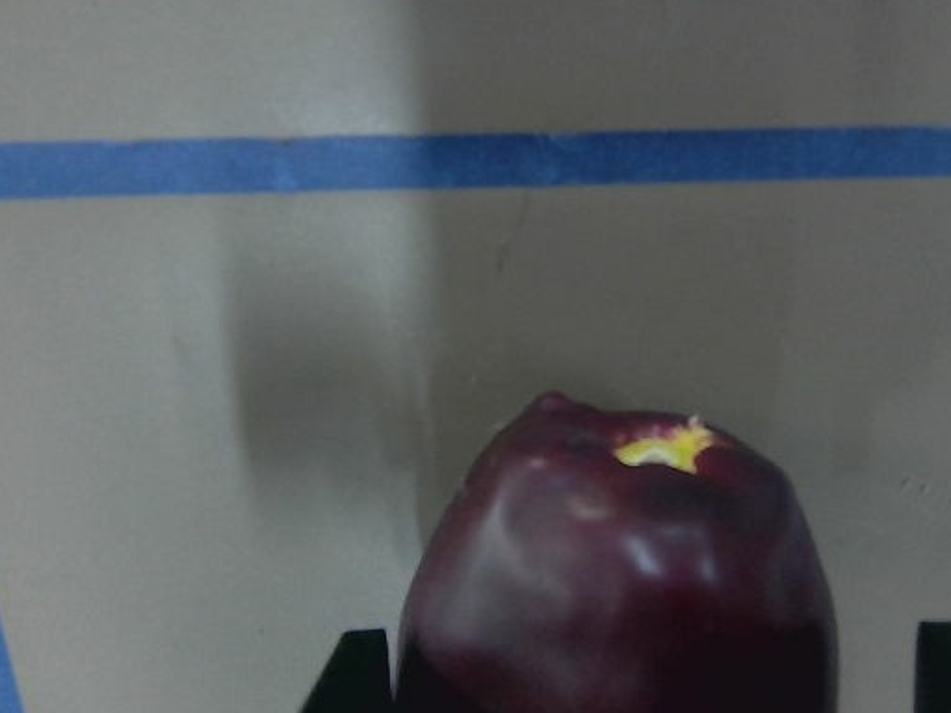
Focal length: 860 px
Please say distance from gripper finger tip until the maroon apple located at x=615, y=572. 2.7 centimetres
